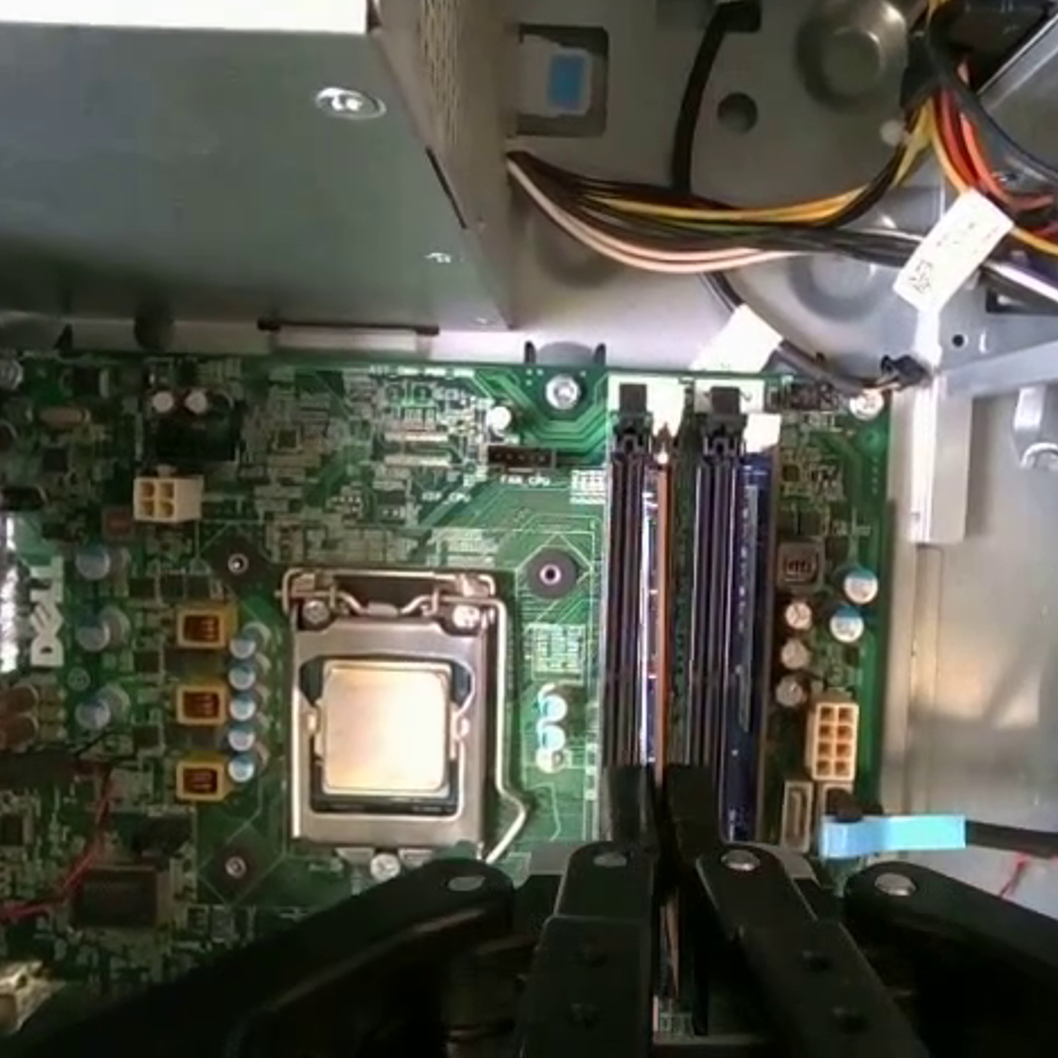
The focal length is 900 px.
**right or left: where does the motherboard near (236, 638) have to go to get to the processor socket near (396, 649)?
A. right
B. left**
A

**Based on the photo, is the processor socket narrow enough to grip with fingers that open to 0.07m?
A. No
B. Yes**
B

